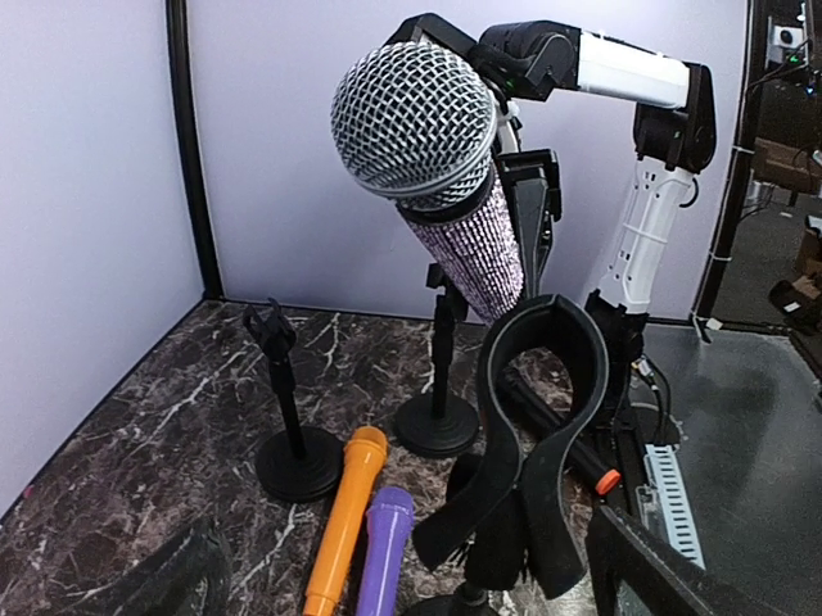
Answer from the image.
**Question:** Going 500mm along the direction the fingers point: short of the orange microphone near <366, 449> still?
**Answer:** No.

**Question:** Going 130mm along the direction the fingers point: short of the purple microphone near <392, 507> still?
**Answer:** Yes.

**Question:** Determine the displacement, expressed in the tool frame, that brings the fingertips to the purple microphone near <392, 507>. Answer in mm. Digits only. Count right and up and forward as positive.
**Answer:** [-12, -252, 226]

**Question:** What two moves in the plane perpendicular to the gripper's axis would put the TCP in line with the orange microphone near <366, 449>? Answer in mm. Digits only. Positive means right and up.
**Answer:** [-42, -246]

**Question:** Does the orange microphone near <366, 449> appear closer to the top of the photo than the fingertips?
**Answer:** Yes.

